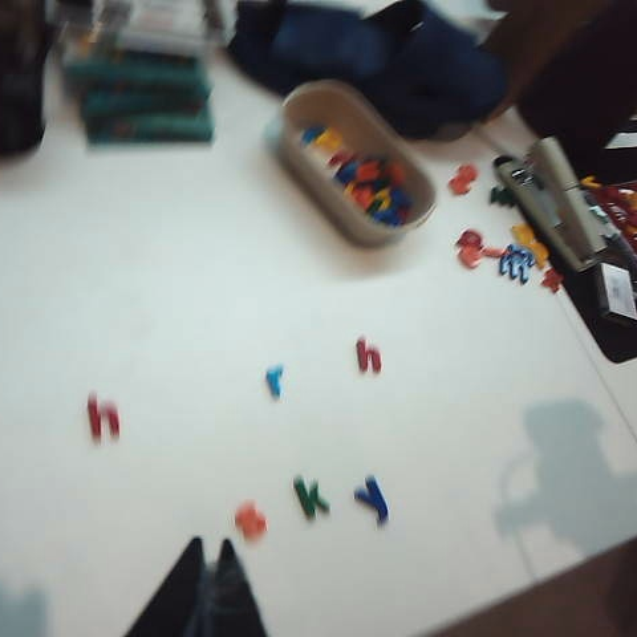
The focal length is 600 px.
the orange letter from gripper fingertips: 38.5 cm.
